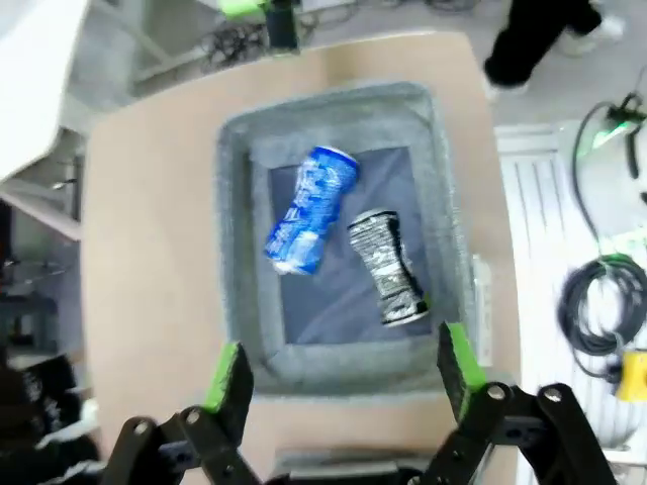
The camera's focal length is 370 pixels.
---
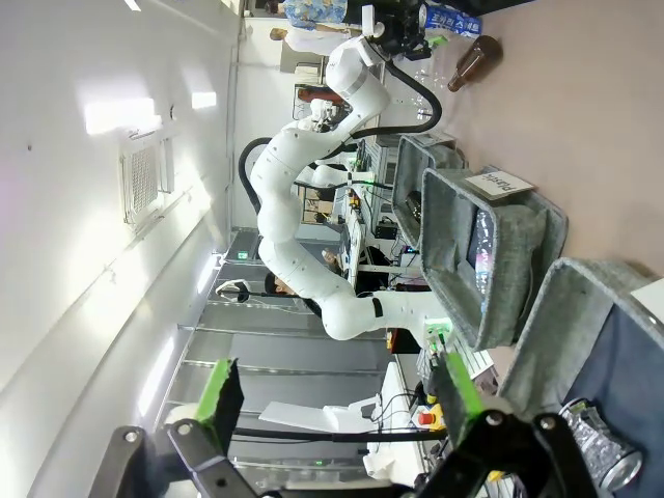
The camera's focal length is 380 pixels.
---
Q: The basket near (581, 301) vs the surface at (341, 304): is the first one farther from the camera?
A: no
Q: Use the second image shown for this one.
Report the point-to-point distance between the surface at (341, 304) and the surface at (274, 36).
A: Roughly 182.2 inches.
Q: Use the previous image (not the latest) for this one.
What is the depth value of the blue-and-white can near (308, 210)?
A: The camera is 14.1 inches from the blue-and-white can near (308, 210).
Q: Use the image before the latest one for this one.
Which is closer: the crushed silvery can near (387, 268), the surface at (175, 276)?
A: The nearer one is the crushed silvery can near (387, 268).
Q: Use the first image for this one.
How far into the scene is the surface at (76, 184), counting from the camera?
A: That's 66.3 inches.
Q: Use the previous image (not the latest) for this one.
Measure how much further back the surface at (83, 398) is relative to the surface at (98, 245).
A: The gap is 32.7 inches.
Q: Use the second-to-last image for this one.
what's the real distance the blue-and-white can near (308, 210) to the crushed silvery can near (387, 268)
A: Just about 3.7 inches.
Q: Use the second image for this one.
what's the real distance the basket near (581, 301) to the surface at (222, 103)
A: Roughly 216.6 inches in a straight line.
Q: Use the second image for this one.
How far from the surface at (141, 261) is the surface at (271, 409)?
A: Estimated: 82.5 inches.
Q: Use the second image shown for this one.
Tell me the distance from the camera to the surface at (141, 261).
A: It's 116.2 inches away.
